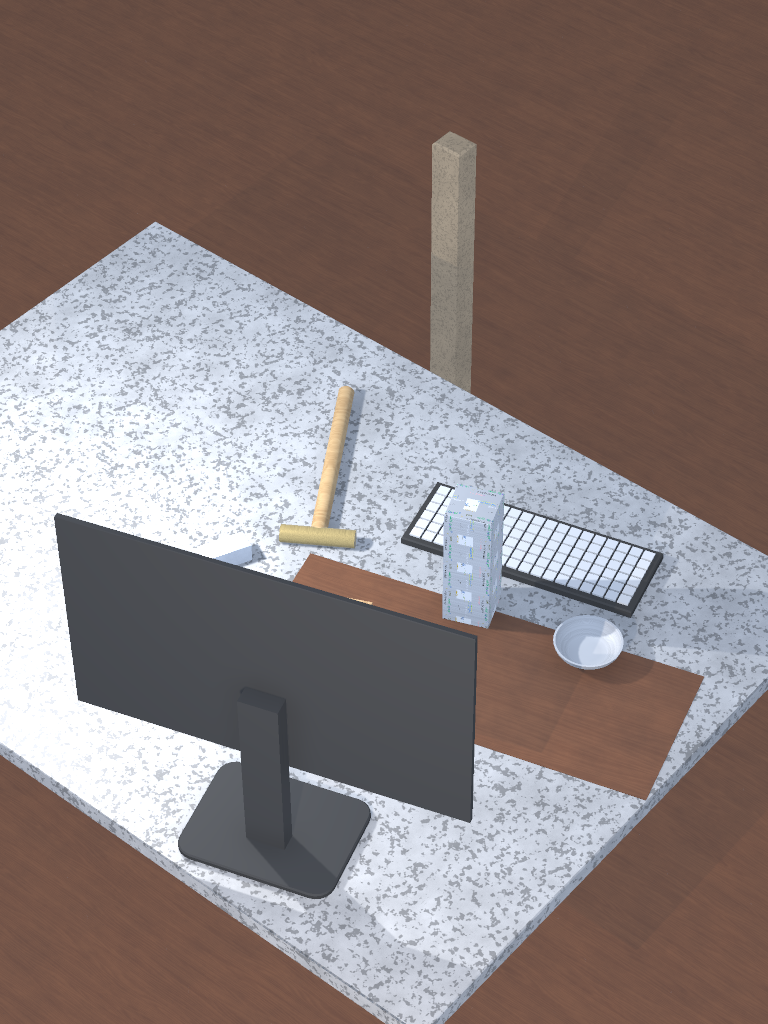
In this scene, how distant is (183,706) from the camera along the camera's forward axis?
3.366 metres

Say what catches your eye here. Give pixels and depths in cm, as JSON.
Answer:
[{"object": "hammer", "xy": [327, 487], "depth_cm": 390.3}, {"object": "bowl", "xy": [588, 642], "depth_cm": 370.9}]

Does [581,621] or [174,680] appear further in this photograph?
[581,621]

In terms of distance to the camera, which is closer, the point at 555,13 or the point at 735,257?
the point at 735,257

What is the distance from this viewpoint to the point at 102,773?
11.651 ft

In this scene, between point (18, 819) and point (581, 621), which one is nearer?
point (581, 621)

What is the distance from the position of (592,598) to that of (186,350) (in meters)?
0.821

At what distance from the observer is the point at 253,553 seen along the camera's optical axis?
151.30 inches

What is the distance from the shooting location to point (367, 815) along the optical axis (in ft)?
11.434

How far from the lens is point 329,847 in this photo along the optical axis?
344.8 cm

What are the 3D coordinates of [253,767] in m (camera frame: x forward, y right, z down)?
(3.350, -0.165, 0.324)

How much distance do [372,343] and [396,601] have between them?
1.840 feet

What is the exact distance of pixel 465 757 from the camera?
3.214 m

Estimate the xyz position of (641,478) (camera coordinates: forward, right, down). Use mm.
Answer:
(5215, 508, -66)

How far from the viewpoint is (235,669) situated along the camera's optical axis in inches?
128.84

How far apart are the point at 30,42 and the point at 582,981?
2934mm

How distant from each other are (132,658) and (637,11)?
3.453 meters

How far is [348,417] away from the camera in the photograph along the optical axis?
13.197ft
